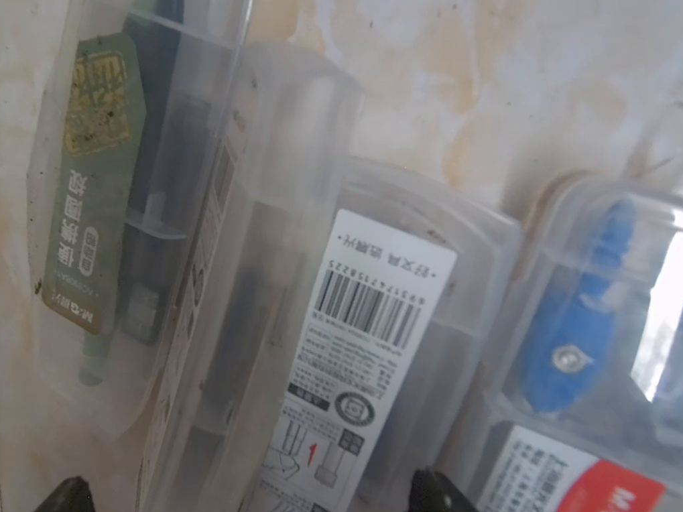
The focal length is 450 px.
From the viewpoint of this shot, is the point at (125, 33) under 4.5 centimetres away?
no

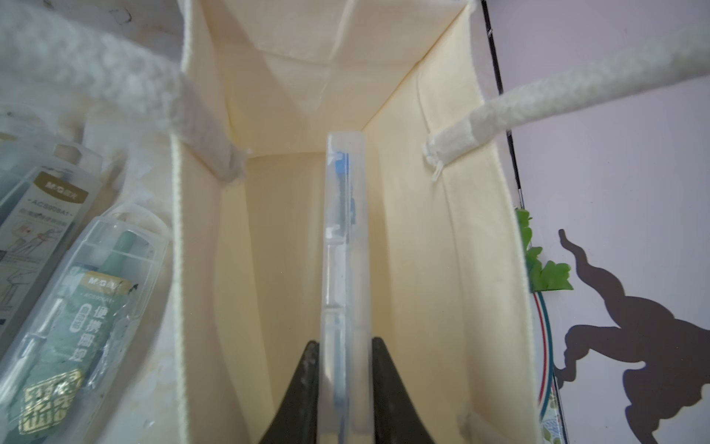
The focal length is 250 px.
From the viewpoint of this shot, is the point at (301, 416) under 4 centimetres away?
no

